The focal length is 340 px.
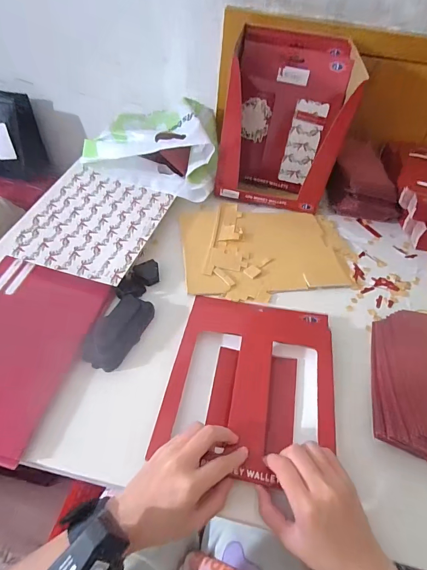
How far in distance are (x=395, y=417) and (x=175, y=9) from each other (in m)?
0.814

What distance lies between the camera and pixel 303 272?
21.84 inches

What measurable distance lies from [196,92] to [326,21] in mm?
285

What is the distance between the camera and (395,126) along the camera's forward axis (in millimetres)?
722

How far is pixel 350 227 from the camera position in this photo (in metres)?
0.658

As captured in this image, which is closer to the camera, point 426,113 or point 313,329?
point 313,329

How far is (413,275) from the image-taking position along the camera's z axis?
0.587 meters

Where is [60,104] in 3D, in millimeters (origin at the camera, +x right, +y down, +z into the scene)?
(-388, -457, 871)

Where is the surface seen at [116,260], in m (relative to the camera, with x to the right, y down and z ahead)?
(-0.143, -0.037, 0.510)

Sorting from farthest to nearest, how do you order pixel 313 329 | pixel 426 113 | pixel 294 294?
1. pixel 426 113
2. pixel 294 294
3. pixel 313 329

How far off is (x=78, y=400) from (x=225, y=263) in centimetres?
28.6

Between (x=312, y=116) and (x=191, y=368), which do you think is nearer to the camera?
(x=191, y=368)

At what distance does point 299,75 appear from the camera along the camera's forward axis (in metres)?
0.616

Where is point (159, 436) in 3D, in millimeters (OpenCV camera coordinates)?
(-58, 162, 368)

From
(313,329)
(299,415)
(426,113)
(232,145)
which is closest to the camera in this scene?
(299,415)

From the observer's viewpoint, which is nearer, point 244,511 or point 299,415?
point 244,511

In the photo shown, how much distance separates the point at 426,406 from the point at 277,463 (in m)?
0.198

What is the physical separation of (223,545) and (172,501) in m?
0.218

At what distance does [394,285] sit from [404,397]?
0.214 m

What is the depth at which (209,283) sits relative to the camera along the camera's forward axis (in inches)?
20.69

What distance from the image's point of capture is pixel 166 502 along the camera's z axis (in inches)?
11.59

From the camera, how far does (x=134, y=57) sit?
779 mm

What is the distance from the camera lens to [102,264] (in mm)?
502
